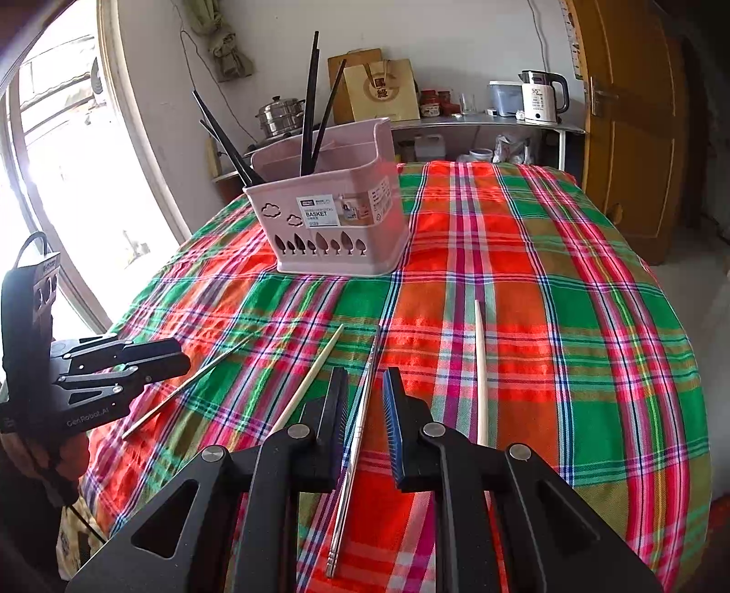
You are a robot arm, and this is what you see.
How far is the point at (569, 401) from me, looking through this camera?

It's 138 millimeters away.

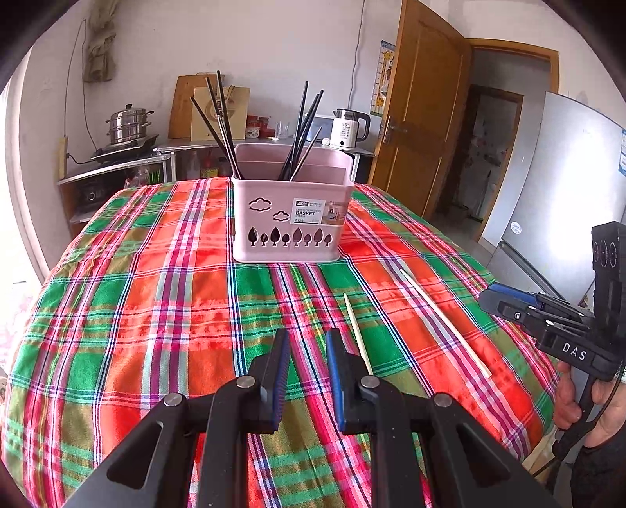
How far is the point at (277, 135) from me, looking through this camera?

It's 1326 millimeters away.

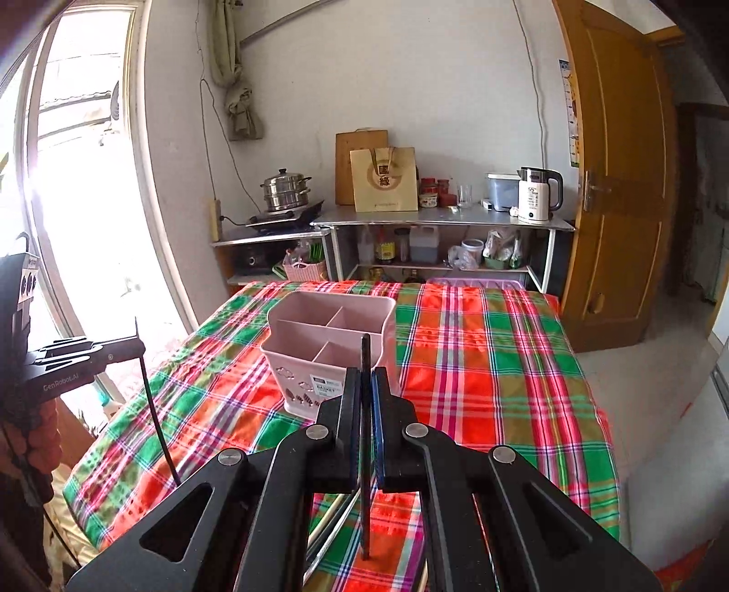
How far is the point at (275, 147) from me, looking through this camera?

It's 1519 millimeters away.

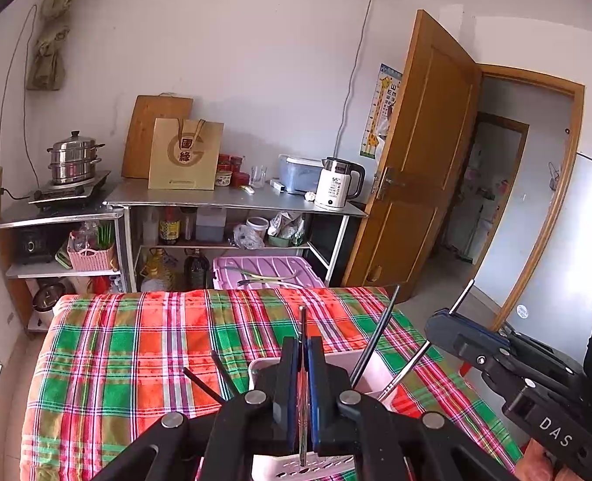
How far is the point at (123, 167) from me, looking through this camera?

It's 1143 millimeters away.

